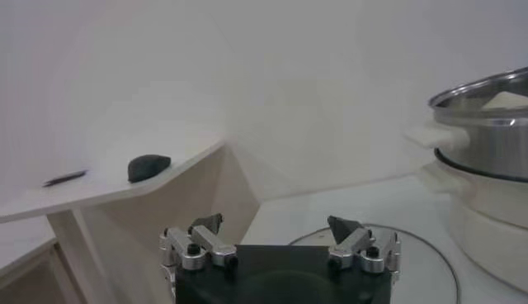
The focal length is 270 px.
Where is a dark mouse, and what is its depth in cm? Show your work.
Location: (147, 164)
Opposite edges: (128, 171), (170, 161)
Apparent size = sqrt((170 - 128)^2 + (171 - 161)^2) = 43 px
True size: about 8.5 cm
Distance = focal length * true size / apparent size = 270 * 8.5 / 43 = 53.4 cm
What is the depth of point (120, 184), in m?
0.571
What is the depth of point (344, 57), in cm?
64.4
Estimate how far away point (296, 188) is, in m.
0.769
